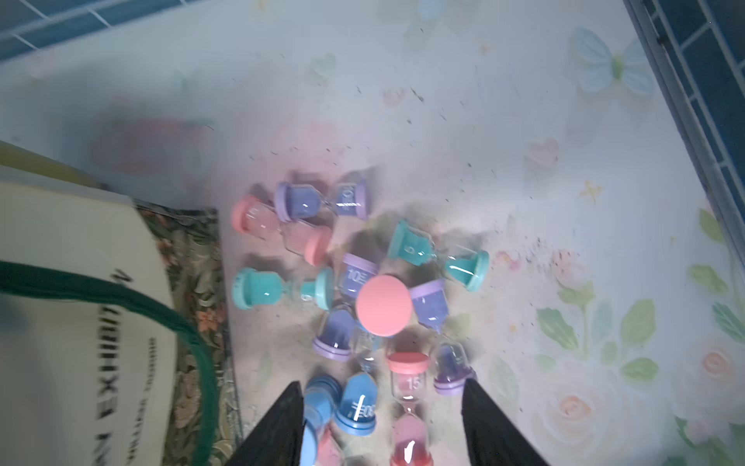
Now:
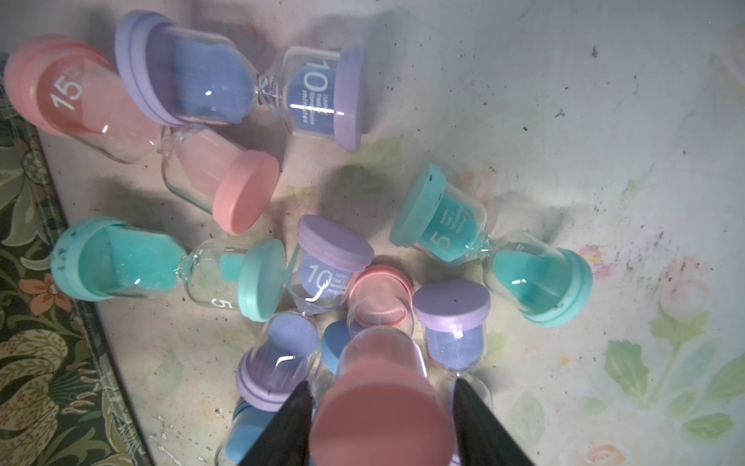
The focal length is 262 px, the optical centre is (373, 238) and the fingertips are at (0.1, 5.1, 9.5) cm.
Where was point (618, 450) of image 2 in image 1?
[581, 400]
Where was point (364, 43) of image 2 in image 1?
[366, 178]
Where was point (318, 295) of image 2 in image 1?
[354, 286]
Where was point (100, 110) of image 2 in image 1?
[261, 219]
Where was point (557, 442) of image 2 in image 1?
[532, 398]
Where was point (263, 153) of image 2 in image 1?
[324, 226]
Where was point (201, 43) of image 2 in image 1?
[300, 188]
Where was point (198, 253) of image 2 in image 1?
[290, 284]
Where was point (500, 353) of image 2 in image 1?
[469, 327]
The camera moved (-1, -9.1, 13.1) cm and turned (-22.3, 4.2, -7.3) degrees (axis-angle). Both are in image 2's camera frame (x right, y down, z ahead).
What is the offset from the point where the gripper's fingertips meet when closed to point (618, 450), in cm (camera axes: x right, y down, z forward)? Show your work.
Match in image 1: (581, 400)
Lens distortion: small
With the camera's turn undone = (581, 400) rotated by (22.3, -4.2, 7.3) degrees = (512, 296)
Parallax in y = 296 − 450 = -154 px
Pixels from centre = 296 − 238 = 58 px
Depth = (focal length × move down − pixels from centre × move ahead) / parallax = (262 × (-9.1) − 58 × 13.1) / (-154) = (-2384.2 − 759.8) / (-154) = -3144 / (-154) = 20.4 cm
Right of the camera ≈ 19.3 cm
Down from the camera ≈ 15.5 cm
From the fingertips = (right, down, depth) − fingertips = (19.3, 15.5, 20.4) − (0.1, 5.1, 9.5) = (19.2, 10.4, 10.9) cm
Between the fingers? no
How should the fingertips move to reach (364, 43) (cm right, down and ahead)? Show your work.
Match in image 1: (366, 178)
Lens distortion: small
With the camera's turn undone = (366, 178) rotated by (22.3, -4.2, 7.3) degrees = (360, 51)
Parallax in y = 51 − 43 = 8 px, too small to triangulate
Estimated depth ≈ 14.4 cm
Right of the camera ≈ -0.5 cm
Down from the camera ≈ -10.0 cm
From the fingertips = (right, down, depth) − fingertips = (-0.5, -10.0, 14.4) − (0.1, 5.1, 9.5) = (-0.6, -15.1, 4.9) cm
Between the fingers? no
